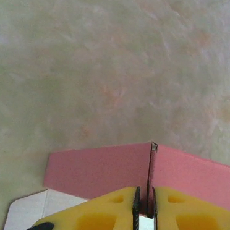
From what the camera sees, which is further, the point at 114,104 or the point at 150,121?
the point at 150,121

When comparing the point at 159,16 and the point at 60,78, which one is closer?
the point at 60,78

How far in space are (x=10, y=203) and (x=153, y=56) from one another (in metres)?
0.23

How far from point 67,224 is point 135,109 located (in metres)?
0.22

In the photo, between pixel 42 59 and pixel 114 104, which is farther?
pixel 114 104

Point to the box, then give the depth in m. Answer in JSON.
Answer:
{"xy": [100, 171], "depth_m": 0.126}

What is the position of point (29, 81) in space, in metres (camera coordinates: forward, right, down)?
(0.204, -0.068, -0.027)

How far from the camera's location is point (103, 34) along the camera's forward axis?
0.27 meters

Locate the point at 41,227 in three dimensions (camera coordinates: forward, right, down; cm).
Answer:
(6.5, -1.8, 2.9)

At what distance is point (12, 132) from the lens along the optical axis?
18.9cm

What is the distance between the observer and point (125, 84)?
0.28 m

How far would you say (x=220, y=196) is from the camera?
0.11m

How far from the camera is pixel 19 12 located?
0.21m

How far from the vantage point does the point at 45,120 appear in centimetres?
20.7

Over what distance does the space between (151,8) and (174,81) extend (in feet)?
0.36

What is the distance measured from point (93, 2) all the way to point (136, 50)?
0.07 metres

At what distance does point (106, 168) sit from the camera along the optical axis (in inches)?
4.80

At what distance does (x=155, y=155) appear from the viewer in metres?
0.10
